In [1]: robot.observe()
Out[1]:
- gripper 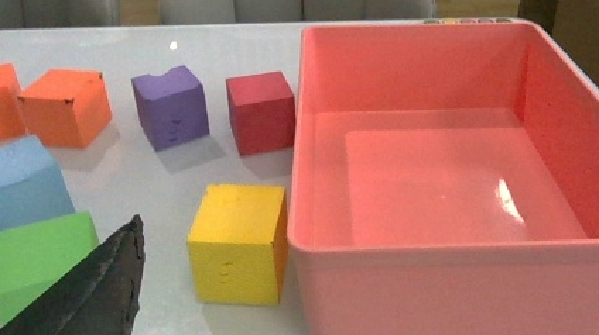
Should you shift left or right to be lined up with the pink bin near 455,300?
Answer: Pretty sure it's right.
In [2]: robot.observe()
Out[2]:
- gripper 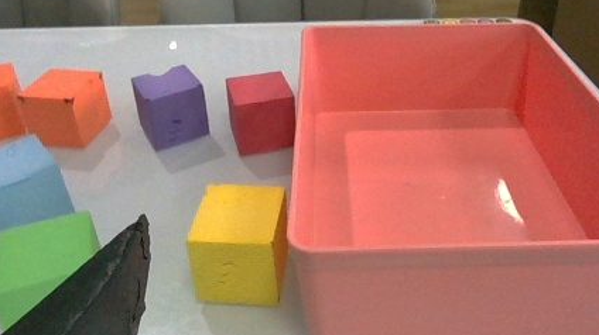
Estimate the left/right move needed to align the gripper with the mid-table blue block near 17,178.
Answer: I'd say 24.1 cm left.
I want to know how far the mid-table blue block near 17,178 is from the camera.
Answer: 43.7 cm.
